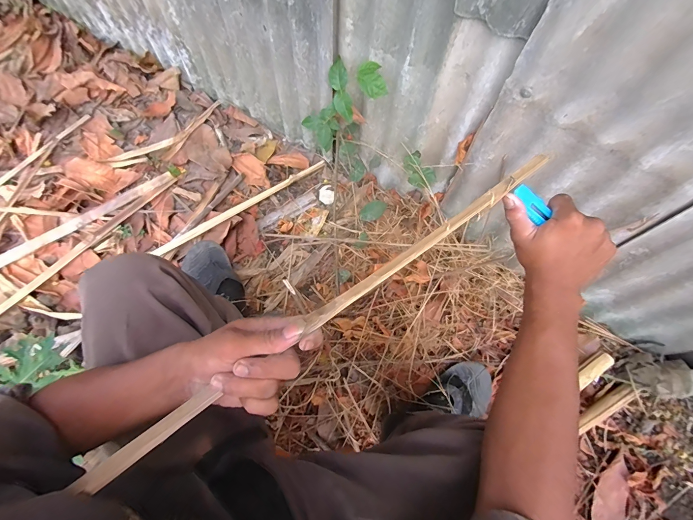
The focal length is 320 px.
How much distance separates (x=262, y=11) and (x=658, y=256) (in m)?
0.96

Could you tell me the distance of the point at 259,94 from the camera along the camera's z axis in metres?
0.96

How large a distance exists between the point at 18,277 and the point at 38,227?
14.5cm

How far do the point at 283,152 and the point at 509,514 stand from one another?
978mm

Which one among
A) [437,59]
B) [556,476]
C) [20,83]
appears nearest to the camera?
[556,476]

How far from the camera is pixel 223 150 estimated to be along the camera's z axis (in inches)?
39.61

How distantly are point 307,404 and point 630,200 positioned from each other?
0.76m

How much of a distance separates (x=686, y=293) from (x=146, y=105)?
5.175 ft

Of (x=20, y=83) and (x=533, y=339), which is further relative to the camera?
(x=20, y=83)

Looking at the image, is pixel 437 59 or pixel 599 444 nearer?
pixel 437 59

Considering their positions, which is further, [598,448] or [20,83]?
[20,83]

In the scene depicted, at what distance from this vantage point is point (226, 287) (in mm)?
772

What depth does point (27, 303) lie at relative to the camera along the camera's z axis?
32.54 inches

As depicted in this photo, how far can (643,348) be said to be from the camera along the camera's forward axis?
2.598 ft

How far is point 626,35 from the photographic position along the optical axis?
0.42m

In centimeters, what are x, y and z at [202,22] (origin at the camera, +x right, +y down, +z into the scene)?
(-38.6, -63.7, 86.3)

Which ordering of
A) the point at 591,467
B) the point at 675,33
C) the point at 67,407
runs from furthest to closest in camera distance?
the point at 591,467
the point at 675,33
the point at 67,407

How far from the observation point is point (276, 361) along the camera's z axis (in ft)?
0.90

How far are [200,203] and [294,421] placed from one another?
2.145ft

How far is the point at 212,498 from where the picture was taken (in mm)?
376

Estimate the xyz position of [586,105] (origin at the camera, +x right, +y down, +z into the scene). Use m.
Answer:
(0.381, -0.244, 0.510)

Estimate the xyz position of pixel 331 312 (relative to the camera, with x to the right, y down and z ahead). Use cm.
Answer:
(-1.4, 4.9, 29.5)

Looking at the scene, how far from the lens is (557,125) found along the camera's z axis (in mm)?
550
